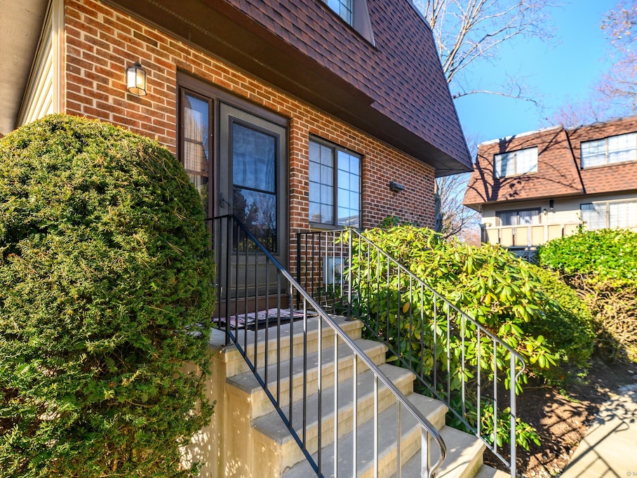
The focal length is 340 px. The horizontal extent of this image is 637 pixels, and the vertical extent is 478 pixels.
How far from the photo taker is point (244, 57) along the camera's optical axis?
11.7 feet

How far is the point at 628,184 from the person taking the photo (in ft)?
39.8

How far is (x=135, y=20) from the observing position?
2.99 meters

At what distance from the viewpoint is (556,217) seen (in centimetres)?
1374

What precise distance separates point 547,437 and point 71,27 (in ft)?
18.7

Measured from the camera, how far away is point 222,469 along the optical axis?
231 centimetres

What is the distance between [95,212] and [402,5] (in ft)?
23.0

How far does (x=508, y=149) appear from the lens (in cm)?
1450

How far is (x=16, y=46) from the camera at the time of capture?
356cm

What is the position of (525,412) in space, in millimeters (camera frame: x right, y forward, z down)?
(2484, 4050, 2073)

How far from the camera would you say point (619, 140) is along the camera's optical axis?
12788 millimetres

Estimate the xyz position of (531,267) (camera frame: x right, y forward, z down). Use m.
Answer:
(2.77, 4.39, 0.37)

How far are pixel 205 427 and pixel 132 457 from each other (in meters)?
0.60

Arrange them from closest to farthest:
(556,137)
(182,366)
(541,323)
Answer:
(182,366) < (541,323) < (556,137)

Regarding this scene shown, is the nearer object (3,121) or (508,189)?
(3,121)

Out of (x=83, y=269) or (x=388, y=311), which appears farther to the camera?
(x=388, y=311)

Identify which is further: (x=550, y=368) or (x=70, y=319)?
(x=550, y=368)

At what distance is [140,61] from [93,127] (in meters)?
1.46

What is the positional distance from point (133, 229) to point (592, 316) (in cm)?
704

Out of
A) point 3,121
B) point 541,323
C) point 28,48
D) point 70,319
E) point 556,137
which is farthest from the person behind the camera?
point 556,137

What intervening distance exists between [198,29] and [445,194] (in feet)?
52.0

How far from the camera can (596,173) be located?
42.7ft

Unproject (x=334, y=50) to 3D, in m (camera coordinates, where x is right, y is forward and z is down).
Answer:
(0.20, 4.12, -2.25)
